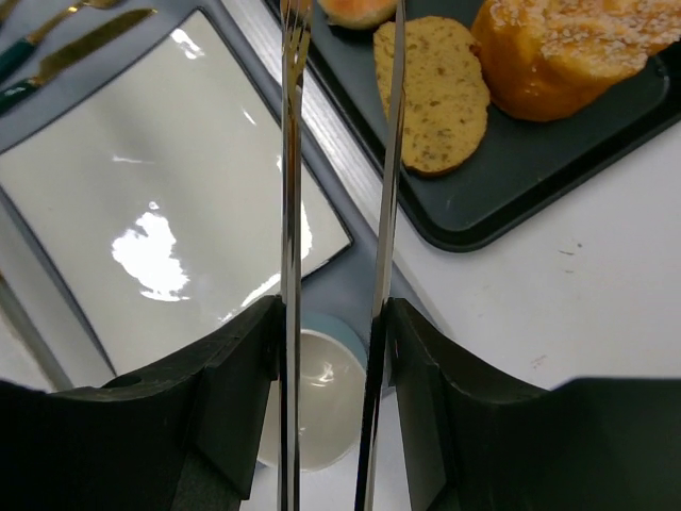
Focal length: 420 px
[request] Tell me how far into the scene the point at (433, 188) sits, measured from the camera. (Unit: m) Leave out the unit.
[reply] 0.324
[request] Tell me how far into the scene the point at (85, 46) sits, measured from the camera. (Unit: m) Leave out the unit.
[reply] 0.333
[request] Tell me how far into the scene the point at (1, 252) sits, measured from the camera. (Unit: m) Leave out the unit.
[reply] 0.347
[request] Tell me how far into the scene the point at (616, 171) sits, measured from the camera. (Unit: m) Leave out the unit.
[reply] 0.316
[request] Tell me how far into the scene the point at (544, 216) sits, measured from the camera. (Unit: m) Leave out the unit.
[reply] 0.320
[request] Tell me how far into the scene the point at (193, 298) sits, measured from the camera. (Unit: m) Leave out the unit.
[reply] 0.324
